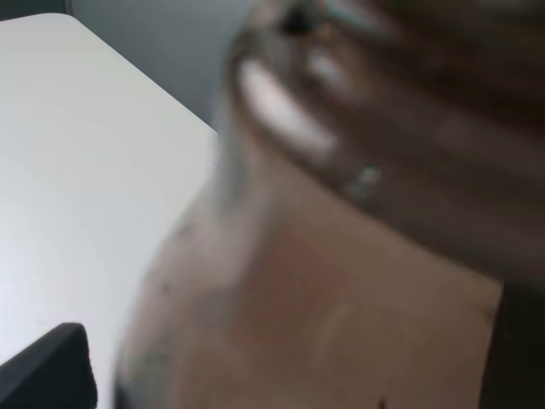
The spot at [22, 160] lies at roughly 36cm from the camera.
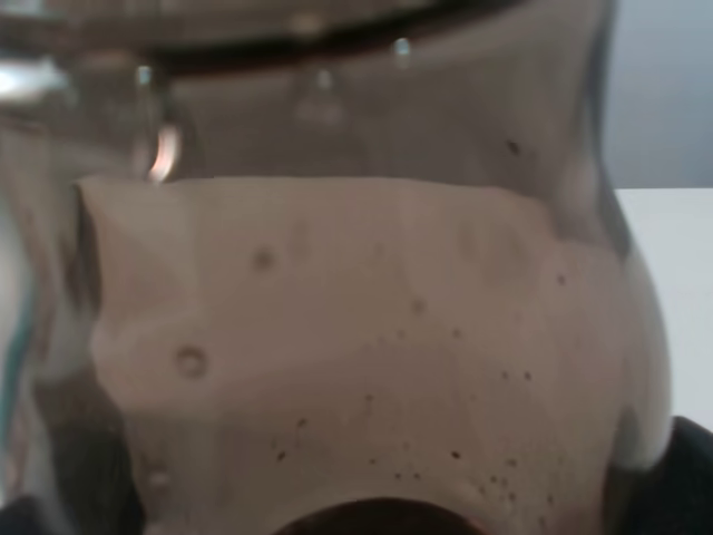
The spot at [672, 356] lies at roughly 30cm from the camera.
